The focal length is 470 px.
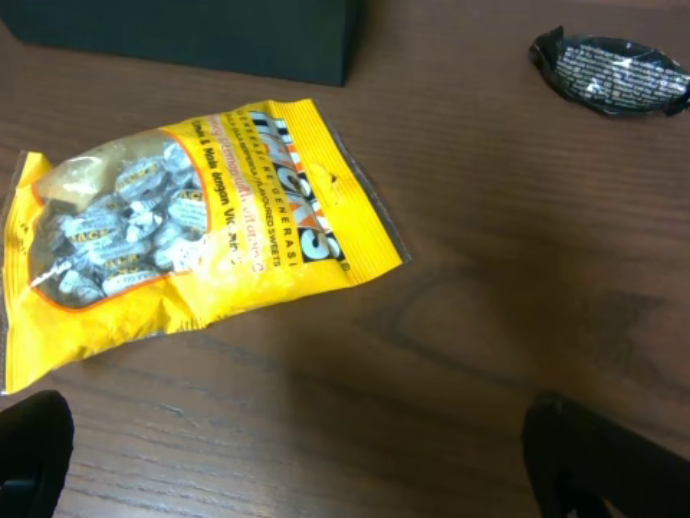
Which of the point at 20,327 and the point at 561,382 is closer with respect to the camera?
the point at 20,327

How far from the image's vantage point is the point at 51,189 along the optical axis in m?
0.184

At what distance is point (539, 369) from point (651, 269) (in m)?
0.072

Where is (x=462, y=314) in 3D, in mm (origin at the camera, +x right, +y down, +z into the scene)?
(51, 24, 212)

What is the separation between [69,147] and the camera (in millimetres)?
236

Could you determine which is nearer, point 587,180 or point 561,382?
point 561,382

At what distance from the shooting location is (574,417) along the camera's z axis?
86mm

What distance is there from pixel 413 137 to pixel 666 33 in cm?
15.9

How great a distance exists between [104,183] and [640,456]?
19.3cm

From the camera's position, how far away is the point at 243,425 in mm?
190

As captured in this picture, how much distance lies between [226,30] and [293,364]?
16.7cm

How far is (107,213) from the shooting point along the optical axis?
0.601 ft

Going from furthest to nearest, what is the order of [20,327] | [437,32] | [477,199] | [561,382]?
[437,32] → [477,199] → [561,382] → [20,327]

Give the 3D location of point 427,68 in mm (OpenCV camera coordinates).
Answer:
(45, -106, 263)

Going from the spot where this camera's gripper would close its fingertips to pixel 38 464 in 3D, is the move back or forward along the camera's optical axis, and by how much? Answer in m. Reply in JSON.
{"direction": "back", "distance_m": 0.017}

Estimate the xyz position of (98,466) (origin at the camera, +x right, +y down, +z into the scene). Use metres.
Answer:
(-0.101, 0.085, 0.180)

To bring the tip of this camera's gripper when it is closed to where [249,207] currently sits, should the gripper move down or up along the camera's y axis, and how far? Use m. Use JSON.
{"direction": "up", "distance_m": 0.055}

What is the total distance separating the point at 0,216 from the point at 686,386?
0.323 metres

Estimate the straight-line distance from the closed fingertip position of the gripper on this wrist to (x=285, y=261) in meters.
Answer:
0.098

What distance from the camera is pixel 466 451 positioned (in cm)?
19.1

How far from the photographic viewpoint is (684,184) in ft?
0.790

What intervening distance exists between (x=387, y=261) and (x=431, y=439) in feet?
0.252

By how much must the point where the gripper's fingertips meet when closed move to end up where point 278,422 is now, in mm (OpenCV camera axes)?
(-17, 33, 96)

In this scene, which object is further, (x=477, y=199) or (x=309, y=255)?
(x=477, y=199)

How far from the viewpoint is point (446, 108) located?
25.4 cm

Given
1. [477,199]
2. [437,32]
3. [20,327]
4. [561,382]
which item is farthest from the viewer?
[437,32]

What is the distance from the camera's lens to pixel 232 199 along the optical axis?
18.6 centimetres
